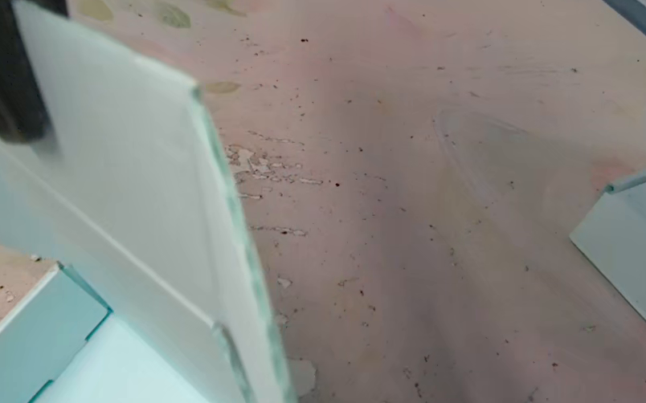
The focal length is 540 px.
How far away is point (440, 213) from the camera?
1.248 feet

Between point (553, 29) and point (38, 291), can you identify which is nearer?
point (38, 291)

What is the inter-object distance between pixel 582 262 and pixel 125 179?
13.73 inches

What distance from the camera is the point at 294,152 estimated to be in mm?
404

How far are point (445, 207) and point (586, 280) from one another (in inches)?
3.86

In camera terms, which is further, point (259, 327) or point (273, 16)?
point (273, 16)

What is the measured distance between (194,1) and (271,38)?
0.097 m

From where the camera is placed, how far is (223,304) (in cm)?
7.8

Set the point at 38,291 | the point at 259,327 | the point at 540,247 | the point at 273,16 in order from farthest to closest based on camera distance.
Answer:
the point at 273,16
the point at 540,247
the point at 38,291
the point at 259,327

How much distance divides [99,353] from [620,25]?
605mm

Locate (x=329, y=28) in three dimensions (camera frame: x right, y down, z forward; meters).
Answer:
(0.007, -0.160, 0.525)

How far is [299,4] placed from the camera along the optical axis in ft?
1.806

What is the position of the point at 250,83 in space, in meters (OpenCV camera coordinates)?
(-0.061, -0.094, 0.454)

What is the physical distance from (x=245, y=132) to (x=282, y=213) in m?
0.080

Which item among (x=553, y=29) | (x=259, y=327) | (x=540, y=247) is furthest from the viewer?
(x=553, y=29)

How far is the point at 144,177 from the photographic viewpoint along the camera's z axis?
0.256 ft

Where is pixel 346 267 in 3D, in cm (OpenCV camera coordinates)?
(1.5, 3.8, 34.2)

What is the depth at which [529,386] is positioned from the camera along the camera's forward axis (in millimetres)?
304

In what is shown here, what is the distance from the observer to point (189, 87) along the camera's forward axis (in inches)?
2.43

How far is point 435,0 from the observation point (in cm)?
58.9

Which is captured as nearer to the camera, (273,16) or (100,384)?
(100,384)

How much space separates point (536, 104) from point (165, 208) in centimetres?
45.7

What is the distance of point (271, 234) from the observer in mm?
352
